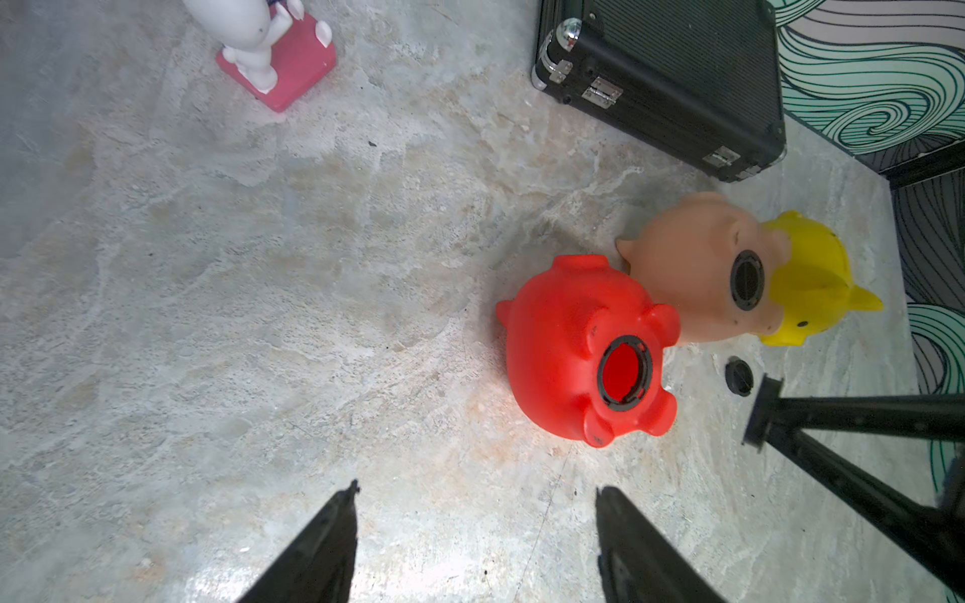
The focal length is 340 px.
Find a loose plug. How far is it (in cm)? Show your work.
Position in the image: (739, 376)
Edges: (737, 357), (740, 395)
Apparent span = sqrt((740 - 737)^2 + (395 - 357)^2) = 38 px
Real span: about 4.0 cm
Distance = focal length * real span / apparent span = 340 * 4.0 / 38 = 35.8 cm
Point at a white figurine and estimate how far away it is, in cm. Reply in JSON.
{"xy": [251, 36], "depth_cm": 19.3}
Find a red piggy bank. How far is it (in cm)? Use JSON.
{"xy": [569, 334], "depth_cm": 20.1}
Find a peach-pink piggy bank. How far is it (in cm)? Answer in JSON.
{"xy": [690, 271], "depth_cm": 26.1}
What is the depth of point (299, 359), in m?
0.232
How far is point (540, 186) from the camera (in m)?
0.324
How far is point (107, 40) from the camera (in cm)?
22.6
